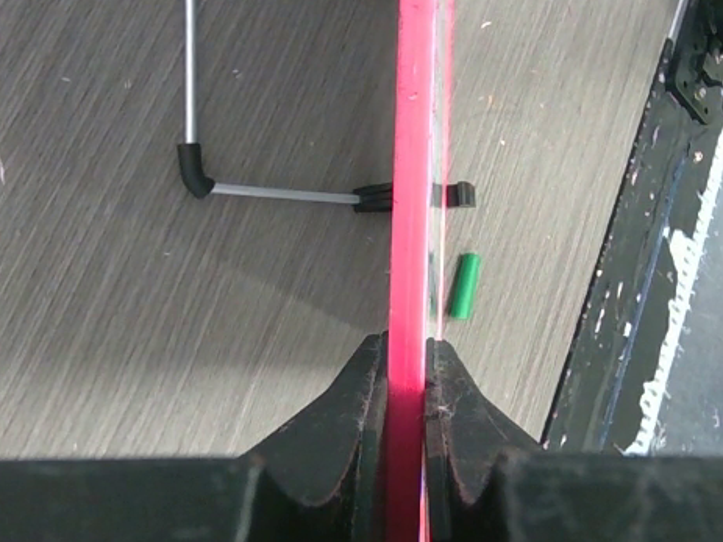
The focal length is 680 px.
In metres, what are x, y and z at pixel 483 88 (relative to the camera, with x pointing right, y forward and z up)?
(0.080, 0.435, 0.119)

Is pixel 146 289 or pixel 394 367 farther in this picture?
pixel 146 289

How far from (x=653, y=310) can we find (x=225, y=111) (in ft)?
1.28

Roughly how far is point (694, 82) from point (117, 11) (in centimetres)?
47.8

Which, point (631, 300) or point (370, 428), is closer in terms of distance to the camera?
point (370, 428)

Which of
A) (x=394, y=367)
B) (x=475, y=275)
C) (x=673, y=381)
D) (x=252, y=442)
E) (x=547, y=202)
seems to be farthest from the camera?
(x=673, y=381)

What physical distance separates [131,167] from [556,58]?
1.026 feet

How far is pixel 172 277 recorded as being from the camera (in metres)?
0.32

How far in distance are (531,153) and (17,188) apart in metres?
0.32

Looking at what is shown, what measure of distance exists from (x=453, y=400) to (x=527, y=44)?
40.7cm

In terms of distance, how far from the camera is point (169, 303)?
323 mm

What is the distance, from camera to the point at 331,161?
372 mm

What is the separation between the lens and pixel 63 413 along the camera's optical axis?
29.8 cm

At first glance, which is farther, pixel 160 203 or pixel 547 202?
pixel 547 202

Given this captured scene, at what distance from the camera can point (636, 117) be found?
1.746 ft

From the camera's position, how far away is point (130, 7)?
0.31 meters

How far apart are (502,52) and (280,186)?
0.19 meters

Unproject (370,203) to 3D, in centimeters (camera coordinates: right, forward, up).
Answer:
(0.6, 37.9, 3.8)

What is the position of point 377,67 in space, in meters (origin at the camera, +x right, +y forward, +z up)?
(0.010, 0.388, 0.117)

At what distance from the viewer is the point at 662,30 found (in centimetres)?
55.3

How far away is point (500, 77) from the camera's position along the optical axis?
44.4cm

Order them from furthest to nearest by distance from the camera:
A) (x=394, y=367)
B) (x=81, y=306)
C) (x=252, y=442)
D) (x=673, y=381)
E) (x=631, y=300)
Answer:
(x=673, y=381)
(x=631, y=300)
(x=252, y=442)
(x=81, y=306)
(x=394, y=367)

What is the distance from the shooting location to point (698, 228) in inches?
23.12
